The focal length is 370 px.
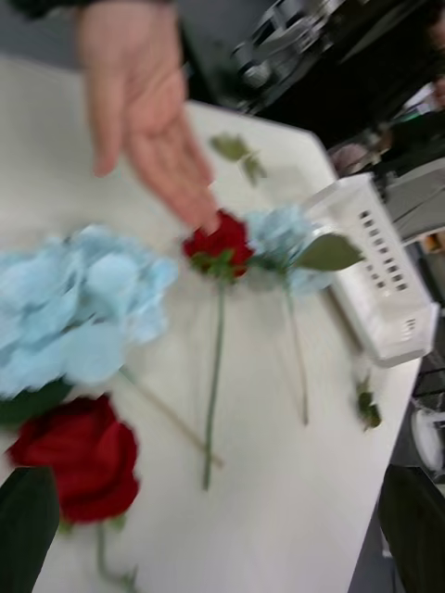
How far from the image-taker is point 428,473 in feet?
8.778

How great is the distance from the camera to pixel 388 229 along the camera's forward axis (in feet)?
2.882

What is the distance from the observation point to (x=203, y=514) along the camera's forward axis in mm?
340

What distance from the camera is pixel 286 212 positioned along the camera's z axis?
518mm

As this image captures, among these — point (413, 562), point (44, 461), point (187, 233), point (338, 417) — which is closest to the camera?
point (413, 562)

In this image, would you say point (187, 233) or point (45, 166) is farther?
point (187, 233)

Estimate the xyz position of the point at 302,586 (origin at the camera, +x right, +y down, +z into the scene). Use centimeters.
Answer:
(9.1, 32.1, 39.8)

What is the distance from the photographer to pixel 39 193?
34.0cm

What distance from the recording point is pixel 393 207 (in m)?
1.353

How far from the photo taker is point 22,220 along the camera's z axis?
31.8 centimetres

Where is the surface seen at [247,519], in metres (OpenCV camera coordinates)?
(0.028, 0.232, 0.376)

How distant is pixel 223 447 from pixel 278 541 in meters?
0.124

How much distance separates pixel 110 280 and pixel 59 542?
0.613ft

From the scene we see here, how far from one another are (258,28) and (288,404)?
2.373 metres

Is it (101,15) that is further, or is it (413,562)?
(101,15)

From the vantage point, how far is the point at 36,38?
150.1cm

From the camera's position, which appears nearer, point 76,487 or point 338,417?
point 76,487

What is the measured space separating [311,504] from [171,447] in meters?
0.231

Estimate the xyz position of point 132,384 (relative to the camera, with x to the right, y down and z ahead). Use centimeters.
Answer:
(-8.2, 8.2, 33.7)

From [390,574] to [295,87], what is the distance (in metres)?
2.506

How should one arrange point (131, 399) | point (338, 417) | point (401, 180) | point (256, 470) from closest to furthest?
point (131, 399) → point (256, 470) → point (338, 417) → point (401, 180)

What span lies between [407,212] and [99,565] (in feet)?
4.701

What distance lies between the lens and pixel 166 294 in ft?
1.343
